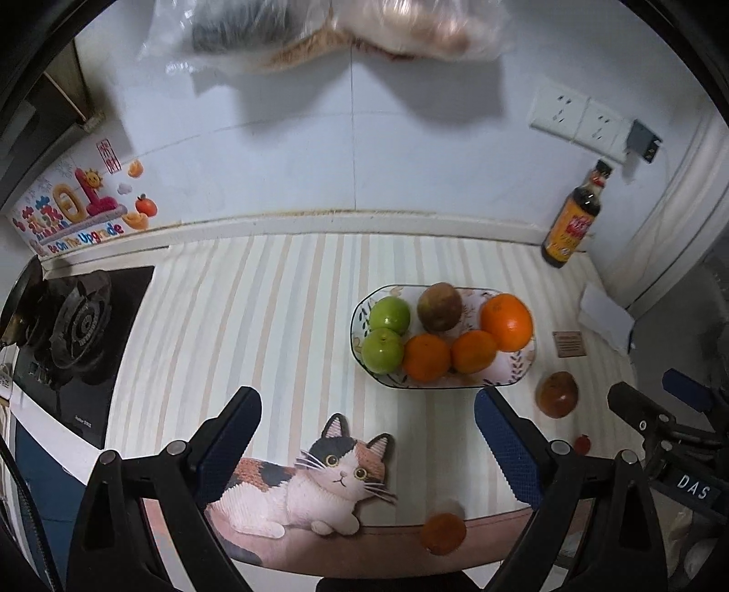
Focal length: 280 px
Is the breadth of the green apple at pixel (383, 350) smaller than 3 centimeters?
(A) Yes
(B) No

B

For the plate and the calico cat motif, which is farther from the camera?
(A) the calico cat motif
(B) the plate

B

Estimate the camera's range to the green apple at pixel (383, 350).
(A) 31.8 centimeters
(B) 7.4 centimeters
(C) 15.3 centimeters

A

